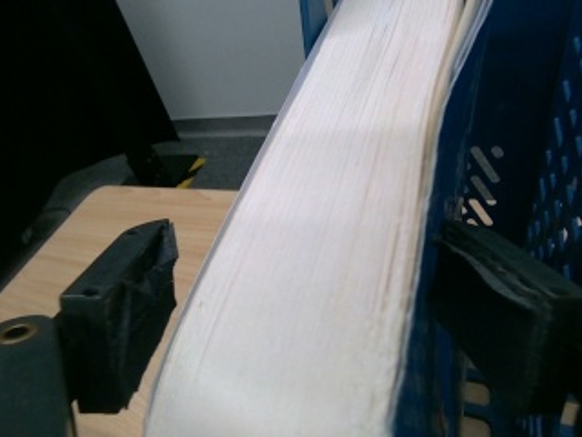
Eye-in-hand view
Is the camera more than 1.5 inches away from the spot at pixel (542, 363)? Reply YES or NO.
YES
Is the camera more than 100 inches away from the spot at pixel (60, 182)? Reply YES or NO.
NO
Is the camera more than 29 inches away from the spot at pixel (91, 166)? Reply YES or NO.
YES
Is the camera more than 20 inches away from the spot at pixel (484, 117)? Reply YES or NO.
NO
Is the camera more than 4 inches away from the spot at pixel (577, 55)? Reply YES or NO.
YES
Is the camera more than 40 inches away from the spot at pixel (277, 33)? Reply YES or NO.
YES
